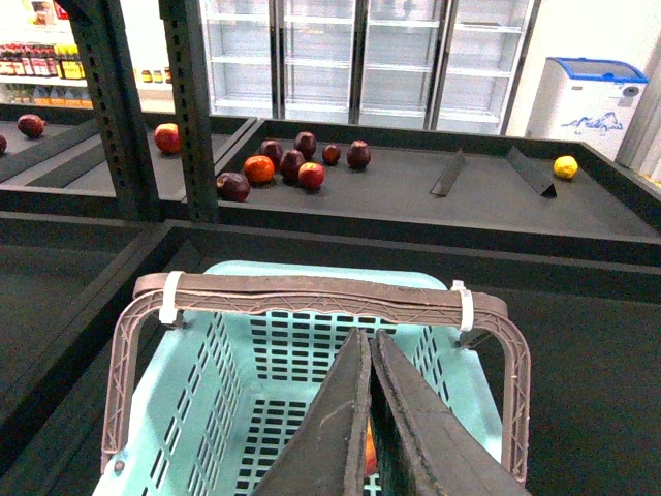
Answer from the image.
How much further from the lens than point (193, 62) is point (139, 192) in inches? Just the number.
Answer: 7
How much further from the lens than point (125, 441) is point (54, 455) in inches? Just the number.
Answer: 8
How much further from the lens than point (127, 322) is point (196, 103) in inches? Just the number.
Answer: 17
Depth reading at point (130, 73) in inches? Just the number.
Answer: 30
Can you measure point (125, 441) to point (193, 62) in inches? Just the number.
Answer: 24
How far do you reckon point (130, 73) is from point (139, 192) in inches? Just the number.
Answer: 9
